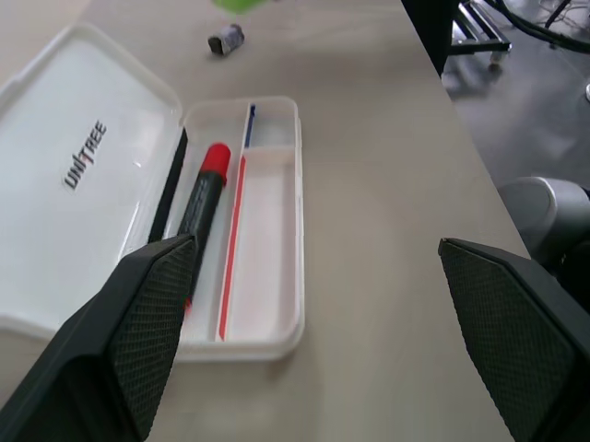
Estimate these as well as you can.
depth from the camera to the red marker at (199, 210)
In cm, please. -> Approx. 21.5 cm.
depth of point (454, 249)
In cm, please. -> Approx. 9.6 cm.
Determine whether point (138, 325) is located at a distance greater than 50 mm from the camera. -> Yes.
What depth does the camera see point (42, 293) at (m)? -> Approx. 0.158 m.
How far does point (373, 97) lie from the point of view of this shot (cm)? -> Approx. 30.2 cm.
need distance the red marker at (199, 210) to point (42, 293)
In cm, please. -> Approx. 8.8 cm.
